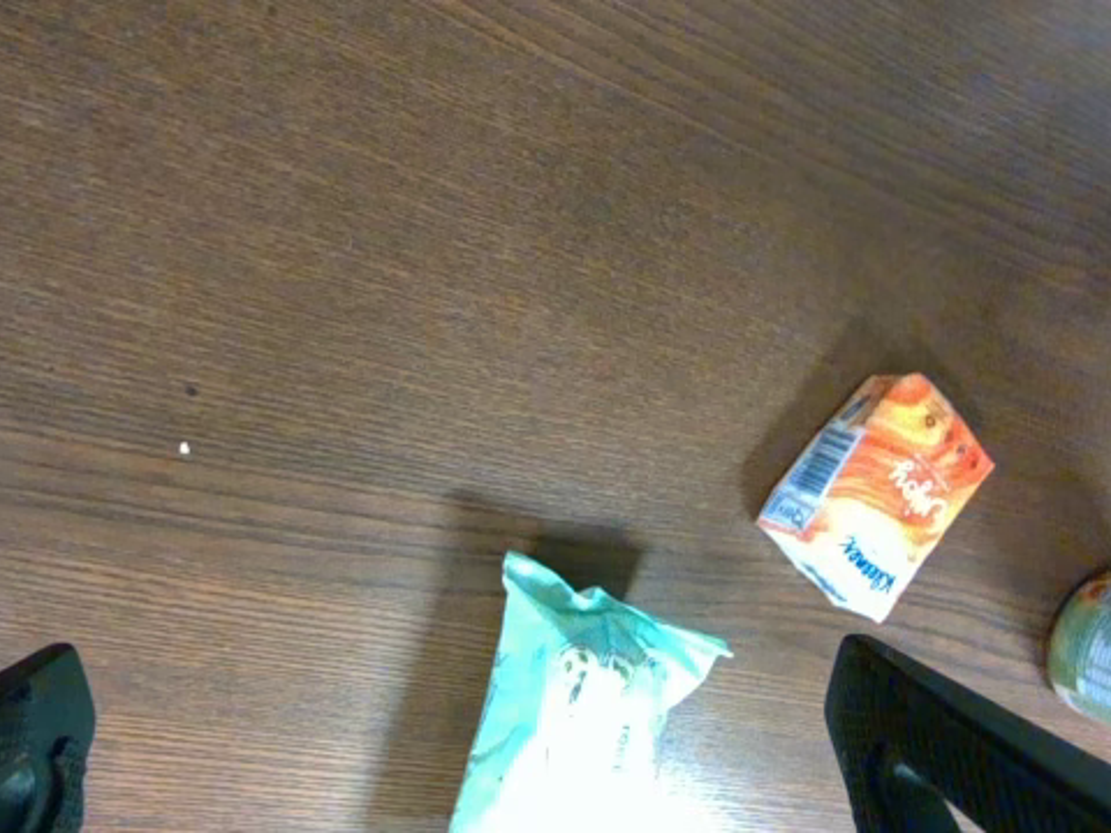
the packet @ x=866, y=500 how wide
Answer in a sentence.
The packet @ x=866, y=500 has a width of 5.6 cm.

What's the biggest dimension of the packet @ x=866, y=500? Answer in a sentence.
The length of the packet @ x=866, y=500 is about 8.0 cm.

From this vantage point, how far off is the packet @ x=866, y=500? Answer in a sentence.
The distance between the lens and the packet @ x=866, y=500 is 25.6 cm.

